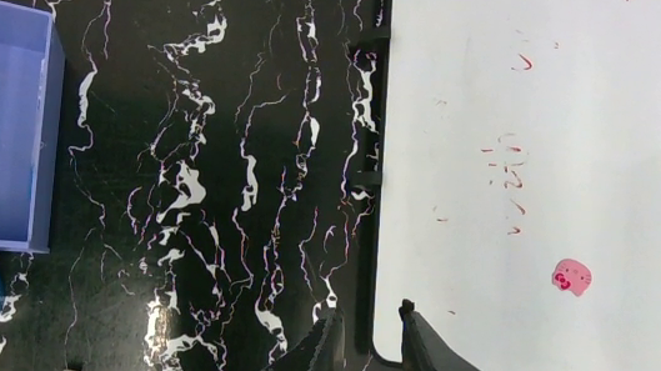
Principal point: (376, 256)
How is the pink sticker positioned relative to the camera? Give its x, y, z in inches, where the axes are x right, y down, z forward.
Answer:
(6.0, 0.6, 14.9)
